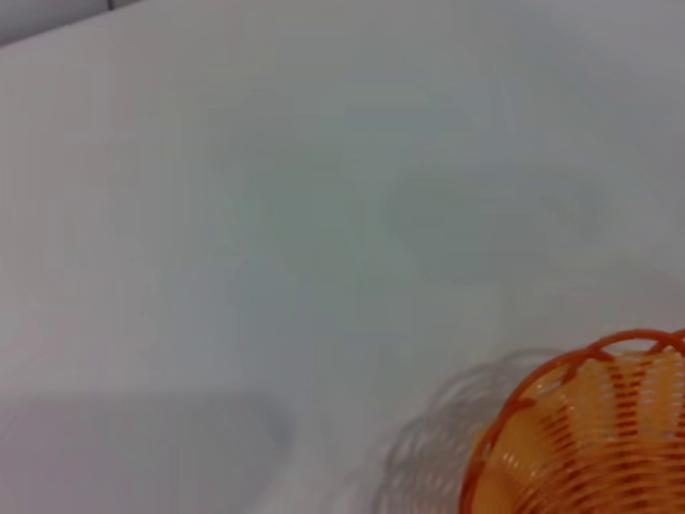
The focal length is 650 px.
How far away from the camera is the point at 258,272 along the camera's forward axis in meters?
0.274

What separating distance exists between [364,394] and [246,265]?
73mm

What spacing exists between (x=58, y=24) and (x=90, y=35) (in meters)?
0.025

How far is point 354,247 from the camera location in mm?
290

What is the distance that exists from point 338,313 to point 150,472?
9.5 centimetres

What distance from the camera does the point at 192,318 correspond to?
0.259m

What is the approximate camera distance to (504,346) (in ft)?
0.923

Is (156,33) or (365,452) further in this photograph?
(156,33)

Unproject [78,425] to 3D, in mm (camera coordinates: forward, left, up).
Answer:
(232, 90, -58)

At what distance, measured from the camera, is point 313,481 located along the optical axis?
9.38 inches

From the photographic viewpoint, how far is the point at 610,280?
310mm

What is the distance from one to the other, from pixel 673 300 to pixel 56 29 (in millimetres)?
324

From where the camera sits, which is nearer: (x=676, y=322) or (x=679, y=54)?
(x=676, y=322)

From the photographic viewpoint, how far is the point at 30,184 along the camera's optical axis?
0.897 ft

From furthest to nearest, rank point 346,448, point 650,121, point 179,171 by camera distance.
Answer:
point 650,121 > point 179,171 > point 346,448

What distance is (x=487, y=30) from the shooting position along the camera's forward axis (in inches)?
14.89

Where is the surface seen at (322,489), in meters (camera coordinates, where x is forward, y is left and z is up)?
(0.238, 0.005, -0.083)

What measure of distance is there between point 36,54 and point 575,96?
0.279 meters

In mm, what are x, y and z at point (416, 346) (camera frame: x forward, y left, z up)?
(273, -34, -36)

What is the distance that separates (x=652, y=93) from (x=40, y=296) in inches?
13.43

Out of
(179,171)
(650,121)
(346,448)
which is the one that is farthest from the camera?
(650,121)

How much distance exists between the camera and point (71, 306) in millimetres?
252

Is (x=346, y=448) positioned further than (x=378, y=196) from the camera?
No
